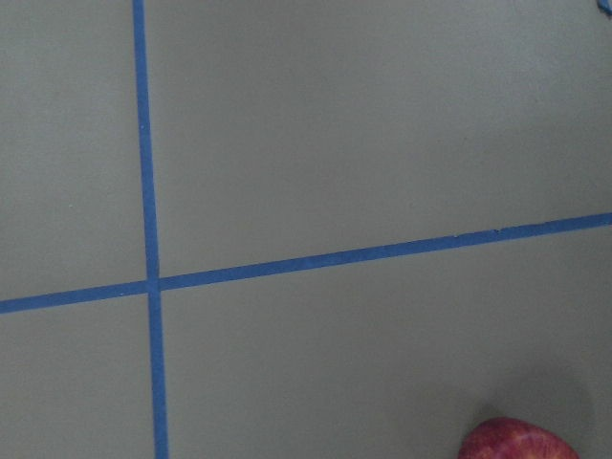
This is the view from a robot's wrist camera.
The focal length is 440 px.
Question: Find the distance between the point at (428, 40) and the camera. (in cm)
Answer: Approx. 37.8 cm

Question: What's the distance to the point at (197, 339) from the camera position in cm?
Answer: Approx. 33.5 cm

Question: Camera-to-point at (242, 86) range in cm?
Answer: Approx. 37.5 cm

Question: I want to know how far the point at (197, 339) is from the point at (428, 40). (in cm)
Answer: Approx. 31.1 cm

